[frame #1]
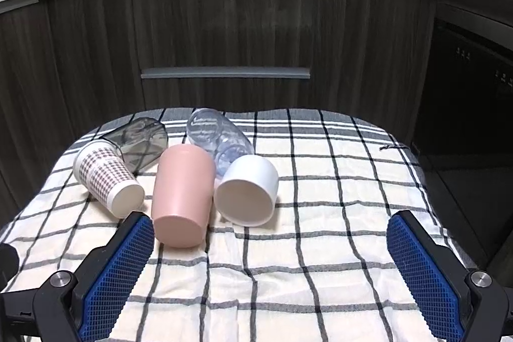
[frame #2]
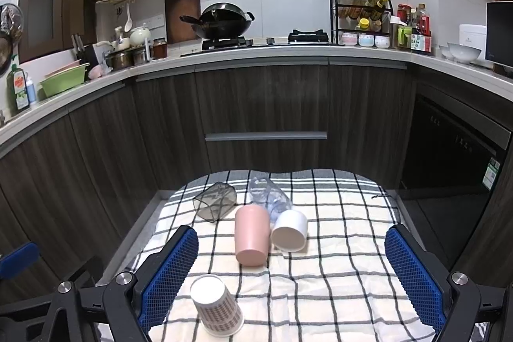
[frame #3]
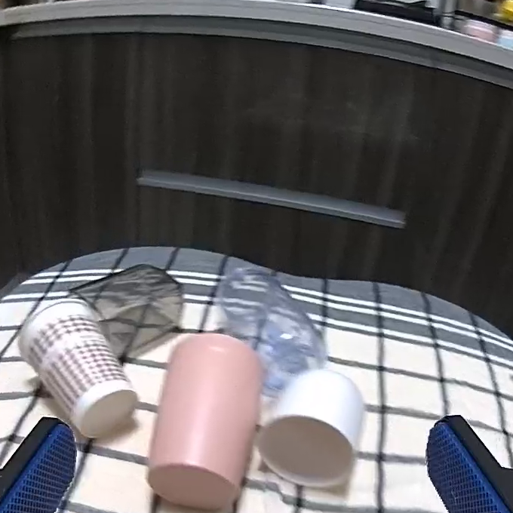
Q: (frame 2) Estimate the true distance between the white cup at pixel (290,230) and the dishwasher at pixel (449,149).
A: 64.4cm
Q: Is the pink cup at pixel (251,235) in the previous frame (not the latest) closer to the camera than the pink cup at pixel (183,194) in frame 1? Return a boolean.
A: false
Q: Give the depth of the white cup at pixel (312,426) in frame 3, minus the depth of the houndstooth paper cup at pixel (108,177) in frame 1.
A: -4.5cm
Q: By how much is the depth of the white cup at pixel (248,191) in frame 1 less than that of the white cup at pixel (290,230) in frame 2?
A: 10.9cm
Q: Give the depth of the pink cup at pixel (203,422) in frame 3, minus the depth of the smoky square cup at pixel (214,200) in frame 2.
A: -27.0cm
